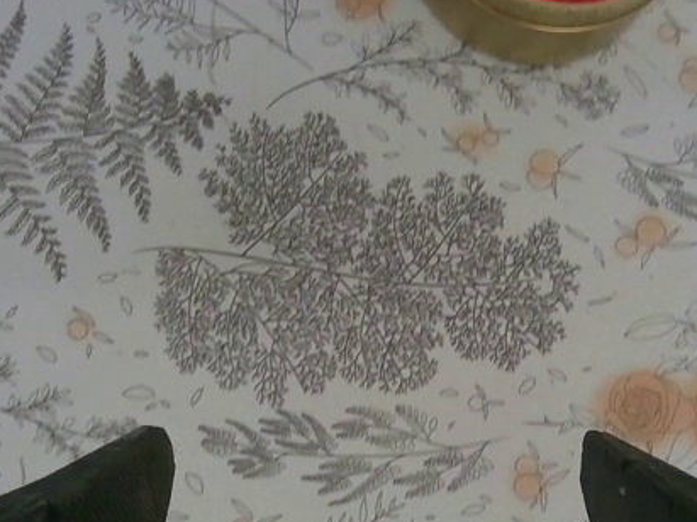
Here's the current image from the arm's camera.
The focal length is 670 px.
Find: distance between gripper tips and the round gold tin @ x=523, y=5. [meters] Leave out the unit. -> 0.156
